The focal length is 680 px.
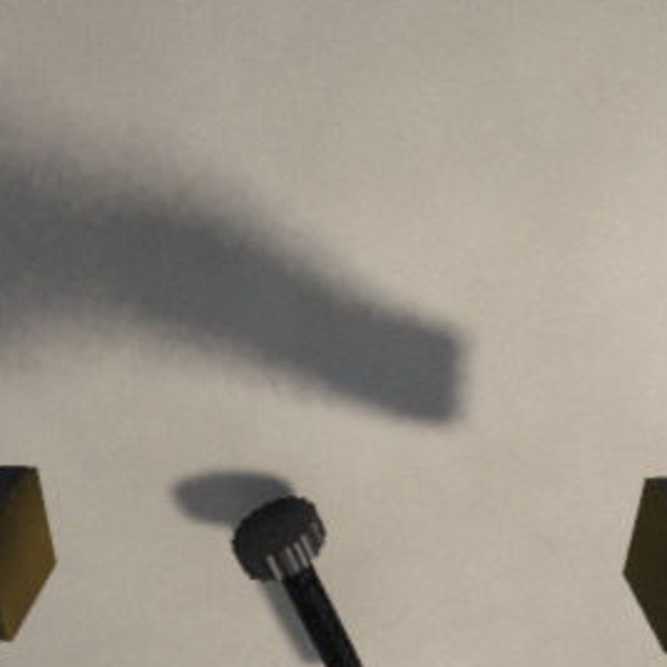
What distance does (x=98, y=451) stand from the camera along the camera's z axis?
0.14 meters

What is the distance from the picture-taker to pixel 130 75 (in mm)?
117

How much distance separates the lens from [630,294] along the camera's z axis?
134 mm

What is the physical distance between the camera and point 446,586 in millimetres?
159

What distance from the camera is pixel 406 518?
152 millimetres

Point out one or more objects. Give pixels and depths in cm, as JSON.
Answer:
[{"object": "bolt", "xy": [277, 553], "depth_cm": 13.1}]
